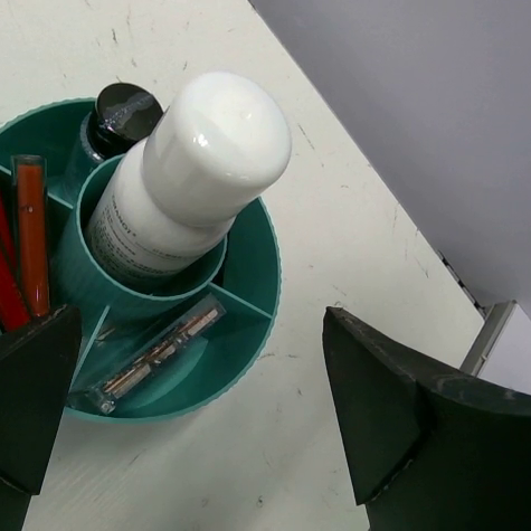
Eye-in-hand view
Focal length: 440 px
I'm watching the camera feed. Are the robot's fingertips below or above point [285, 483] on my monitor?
In the picture, the robot's fingertips are above point [285, 483].
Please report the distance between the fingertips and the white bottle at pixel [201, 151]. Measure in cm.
Looks like 6.1 cm.
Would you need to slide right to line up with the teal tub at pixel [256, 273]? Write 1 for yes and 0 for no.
1
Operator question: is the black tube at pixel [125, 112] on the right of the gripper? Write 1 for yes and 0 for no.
0
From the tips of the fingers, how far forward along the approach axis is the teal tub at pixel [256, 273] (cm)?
Something like 6.2 cm.
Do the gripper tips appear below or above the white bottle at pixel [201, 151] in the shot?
The gripper tips appear below the white bottle at pixel [201, 151] in the shot.
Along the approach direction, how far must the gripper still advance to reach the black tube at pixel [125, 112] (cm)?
8.2 cm ahead.
